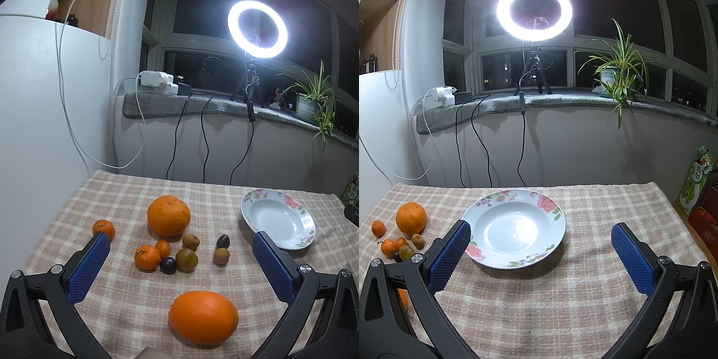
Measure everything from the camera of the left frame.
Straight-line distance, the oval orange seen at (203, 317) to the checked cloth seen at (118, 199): 292 mm.
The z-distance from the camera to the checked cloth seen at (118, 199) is 351 mm.
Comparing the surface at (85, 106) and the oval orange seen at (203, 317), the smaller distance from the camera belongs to the oval orange seen at (203, 317).
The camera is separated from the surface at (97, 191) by 364 mm.
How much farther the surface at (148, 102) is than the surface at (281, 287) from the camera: 432 mm.
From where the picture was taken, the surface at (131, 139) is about 568 mm away.
